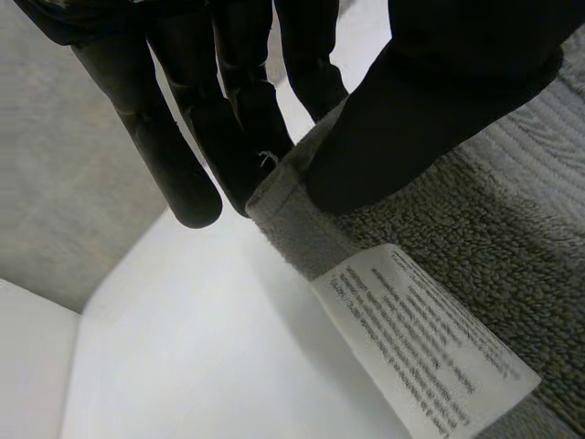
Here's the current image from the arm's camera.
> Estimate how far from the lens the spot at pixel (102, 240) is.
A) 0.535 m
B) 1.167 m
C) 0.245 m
A)
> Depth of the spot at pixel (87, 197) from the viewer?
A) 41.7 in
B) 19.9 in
B)
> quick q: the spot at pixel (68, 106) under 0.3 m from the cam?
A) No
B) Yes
A)
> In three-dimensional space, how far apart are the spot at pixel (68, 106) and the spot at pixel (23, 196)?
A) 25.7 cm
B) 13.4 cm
B)
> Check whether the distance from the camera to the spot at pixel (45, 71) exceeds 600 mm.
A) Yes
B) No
B)
